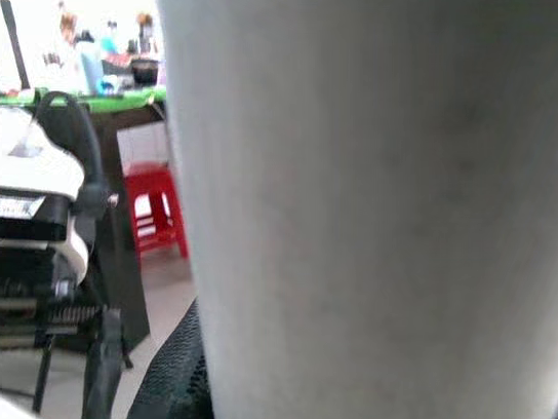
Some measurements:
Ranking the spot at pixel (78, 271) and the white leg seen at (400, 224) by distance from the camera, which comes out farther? The spot at pixel (78, 271).
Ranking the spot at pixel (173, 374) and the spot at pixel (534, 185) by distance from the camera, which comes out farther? The spot at pixel (173, 374).
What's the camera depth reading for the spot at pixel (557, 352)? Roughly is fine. ~54 millimeters.
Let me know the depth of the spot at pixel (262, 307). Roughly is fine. ~54 millimeters.
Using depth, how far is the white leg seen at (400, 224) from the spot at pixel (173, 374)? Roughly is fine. ~43 millimeters.
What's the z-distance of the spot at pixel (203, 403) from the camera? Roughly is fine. ~63 millimeters.
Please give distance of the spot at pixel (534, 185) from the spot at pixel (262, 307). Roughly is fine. ~35 millimeters.
